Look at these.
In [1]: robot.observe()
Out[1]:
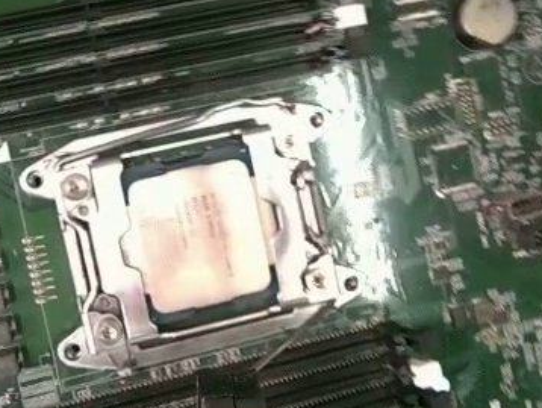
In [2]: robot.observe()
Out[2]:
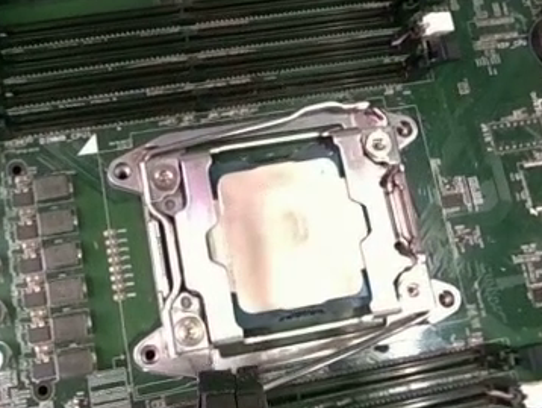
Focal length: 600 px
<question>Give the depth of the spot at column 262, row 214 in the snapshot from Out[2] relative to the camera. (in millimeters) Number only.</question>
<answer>184</answer>
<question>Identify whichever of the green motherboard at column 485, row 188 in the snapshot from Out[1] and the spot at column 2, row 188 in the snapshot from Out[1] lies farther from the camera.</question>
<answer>green motherboard at column 485, row 188 in the snapshot from Out[1]</answer>
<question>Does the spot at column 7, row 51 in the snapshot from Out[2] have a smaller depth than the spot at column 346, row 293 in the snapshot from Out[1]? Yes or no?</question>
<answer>yes</answer>
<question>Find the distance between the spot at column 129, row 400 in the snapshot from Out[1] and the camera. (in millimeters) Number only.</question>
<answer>191</answer>
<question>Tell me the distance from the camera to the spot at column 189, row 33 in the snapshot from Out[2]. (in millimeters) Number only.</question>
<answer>192</answer>
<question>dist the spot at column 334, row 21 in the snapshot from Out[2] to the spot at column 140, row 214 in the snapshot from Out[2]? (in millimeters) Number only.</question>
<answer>91</answer>
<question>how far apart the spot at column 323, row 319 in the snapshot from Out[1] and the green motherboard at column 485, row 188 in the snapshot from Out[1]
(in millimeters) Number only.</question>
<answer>73</answer>
